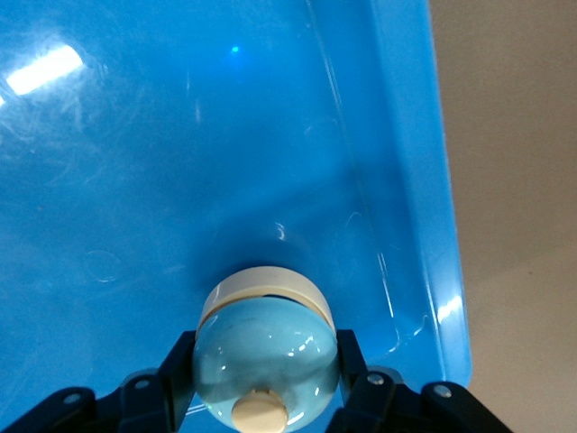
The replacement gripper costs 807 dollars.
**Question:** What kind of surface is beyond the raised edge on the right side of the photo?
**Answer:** A plain tan surface

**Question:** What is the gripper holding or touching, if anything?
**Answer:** A shiny, light blue domed object

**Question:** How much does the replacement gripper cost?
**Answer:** 807 dollars

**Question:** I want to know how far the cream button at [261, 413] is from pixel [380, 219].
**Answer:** approximately 0.084 meters

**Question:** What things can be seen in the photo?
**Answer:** A blue plastic tray, a light blue rounded object with cream parts, and black gripper fingers are in view.

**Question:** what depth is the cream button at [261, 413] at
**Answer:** approximately 0.114 meters

